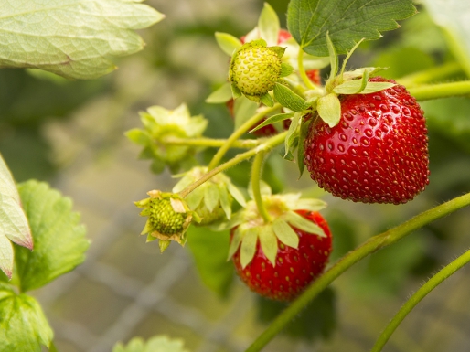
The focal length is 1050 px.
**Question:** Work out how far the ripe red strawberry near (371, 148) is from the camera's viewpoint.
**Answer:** 256 millimeters

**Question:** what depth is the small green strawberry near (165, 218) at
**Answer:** 250 millimeters

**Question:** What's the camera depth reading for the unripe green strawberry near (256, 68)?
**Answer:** 251 millimeters

